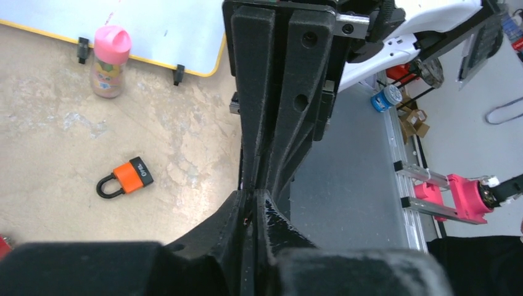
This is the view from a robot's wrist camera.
Q1. After a vertical flip of this frame, where would the padlock appear: left or right? Answer in JSON.
A1. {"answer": "left"}

Q2. If someone viewed this photo upside down, would the padlock look lower than the pink-lidded jar to them? Answer in JSON.
A2. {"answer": "no"}

